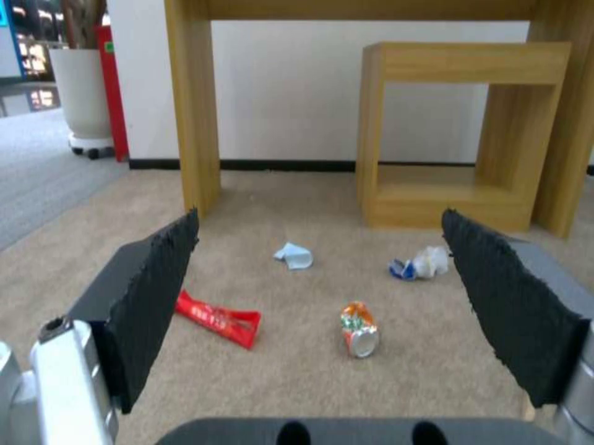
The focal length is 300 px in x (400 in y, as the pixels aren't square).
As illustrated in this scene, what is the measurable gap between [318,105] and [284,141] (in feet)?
0.740

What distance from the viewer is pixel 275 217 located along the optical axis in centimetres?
116.7

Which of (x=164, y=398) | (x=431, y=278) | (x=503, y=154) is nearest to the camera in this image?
(x=164, y=398)

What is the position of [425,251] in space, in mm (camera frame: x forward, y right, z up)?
(844, 361, -63)

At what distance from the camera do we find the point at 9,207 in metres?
1.235

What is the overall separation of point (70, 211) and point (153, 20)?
31.32 inches

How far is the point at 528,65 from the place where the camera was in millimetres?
934

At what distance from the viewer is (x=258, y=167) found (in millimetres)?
1640

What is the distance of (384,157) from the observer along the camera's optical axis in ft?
5.286

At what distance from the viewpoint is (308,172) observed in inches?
64.55

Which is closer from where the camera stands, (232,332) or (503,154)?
(232,332)

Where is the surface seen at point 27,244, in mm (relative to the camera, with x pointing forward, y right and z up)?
(991, -903, -56)

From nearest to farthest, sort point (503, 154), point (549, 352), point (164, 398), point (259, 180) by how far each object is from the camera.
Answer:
point (549, 352) < point (164, 398) < point (503, 154) < point (259, 180)

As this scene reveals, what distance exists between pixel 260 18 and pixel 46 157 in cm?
159.7

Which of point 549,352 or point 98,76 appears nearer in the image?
point 549,352

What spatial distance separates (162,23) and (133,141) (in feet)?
1.621

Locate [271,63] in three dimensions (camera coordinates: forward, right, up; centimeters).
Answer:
(152.1, -13.2, 60.8)

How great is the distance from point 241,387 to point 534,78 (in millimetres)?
1096

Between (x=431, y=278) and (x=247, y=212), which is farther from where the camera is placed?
(x=247, y=212)

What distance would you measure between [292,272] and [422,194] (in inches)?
22.03

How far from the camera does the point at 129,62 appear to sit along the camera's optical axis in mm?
1525

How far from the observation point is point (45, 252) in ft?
3.110

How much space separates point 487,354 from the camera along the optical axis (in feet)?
2.051
